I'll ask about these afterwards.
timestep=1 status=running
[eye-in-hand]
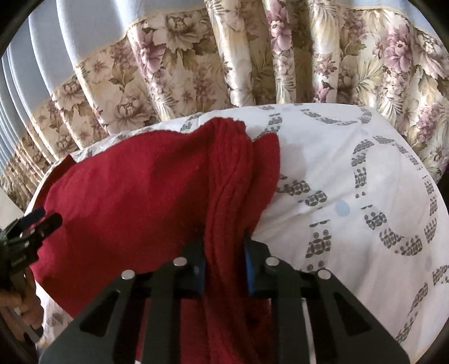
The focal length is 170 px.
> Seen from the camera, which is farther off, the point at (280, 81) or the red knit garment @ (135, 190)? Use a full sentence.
Between the red knit garment @ (135, 190) and the point at (280, 81), the one that lies farther from the camera is the point at (280, 81).
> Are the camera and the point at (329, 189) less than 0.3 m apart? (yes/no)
yes
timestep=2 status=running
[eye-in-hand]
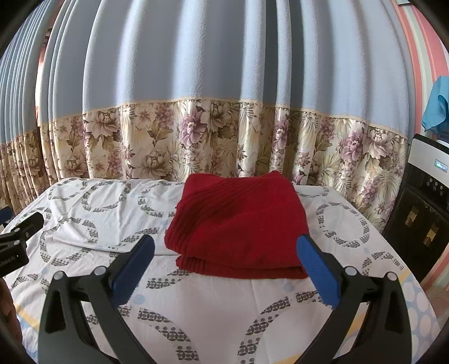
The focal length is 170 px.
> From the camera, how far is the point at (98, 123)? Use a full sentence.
The point at (98, 123) appears at a camera distance of 0.543 m.
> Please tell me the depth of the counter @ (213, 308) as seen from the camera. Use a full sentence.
The camera's distance to the counter @ (213, 308) comes out to 0.173 m.
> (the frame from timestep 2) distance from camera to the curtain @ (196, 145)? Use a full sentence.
In camera coordinates, the curtain @ (196, 145) has a depth of 0.548 m.
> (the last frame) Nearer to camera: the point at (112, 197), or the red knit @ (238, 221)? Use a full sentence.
Looking at the point at (112, 197) and the red knit @ (238, 221), what sits nearer the lens is the red knit @ (238, 221).
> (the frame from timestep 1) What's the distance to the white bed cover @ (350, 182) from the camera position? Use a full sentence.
The white bed cover @ (350, 182) appears at a camera distance of 0.141 m.
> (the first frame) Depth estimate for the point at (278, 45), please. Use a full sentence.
The camera's distance to the point at (278, 45) comes out to 0.257 m.
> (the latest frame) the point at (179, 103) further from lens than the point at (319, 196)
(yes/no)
yes
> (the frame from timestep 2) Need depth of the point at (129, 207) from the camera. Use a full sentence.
The point at (129, 207) lies at roughly 0.355 m from the camera.
